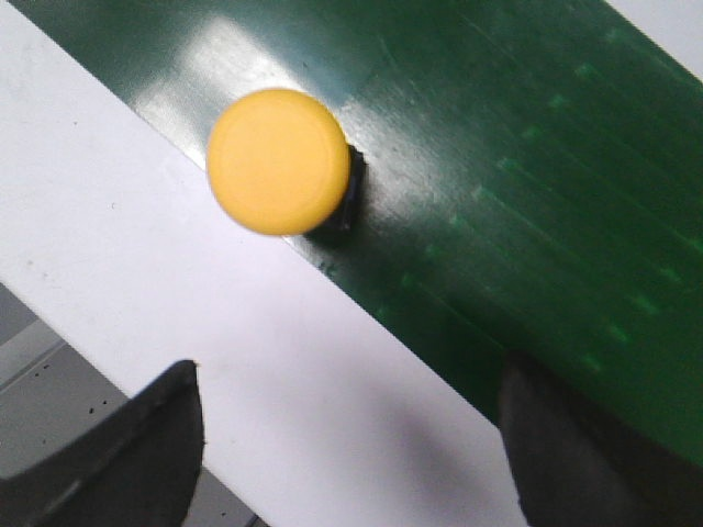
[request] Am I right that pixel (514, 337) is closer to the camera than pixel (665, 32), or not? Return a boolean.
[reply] true
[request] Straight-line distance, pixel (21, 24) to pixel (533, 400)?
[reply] 32.3 cm
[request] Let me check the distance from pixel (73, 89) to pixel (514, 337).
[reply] 25.8 cm
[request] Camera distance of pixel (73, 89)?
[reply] 29.3 cm
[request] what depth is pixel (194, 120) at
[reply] 22.1 cm
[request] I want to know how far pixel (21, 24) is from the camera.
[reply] 29.4 cm
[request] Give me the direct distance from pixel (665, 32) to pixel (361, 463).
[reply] 26.4 cm
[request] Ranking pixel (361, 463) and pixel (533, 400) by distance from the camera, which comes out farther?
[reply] pixel (361, 463)
